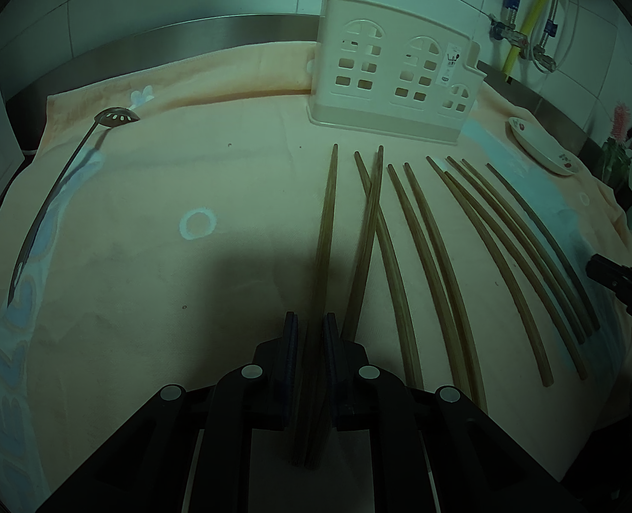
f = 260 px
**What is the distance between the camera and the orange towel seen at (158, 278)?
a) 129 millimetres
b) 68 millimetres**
a)

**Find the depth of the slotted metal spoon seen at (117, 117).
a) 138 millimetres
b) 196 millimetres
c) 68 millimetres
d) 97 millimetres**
b)

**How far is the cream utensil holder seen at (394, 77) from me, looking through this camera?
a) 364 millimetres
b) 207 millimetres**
b)

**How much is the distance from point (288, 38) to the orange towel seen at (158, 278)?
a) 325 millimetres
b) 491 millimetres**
a)

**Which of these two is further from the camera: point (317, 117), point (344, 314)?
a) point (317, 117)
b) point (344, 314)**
a)

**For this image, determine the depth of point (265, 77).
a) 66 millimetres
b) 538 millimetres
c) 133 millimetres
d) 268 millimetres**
d)

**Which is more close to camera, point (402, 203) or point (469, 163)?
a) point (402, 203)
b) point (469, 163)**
a)

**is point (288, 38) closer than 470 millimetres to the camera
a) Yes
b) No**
a)

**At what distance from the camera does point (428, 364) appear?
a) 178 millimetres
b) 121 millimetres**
b)

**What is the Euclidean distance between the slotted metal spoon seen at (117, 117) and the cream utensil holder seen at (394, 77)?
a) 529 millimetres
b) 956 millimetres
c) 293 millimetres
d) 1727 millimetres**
c)

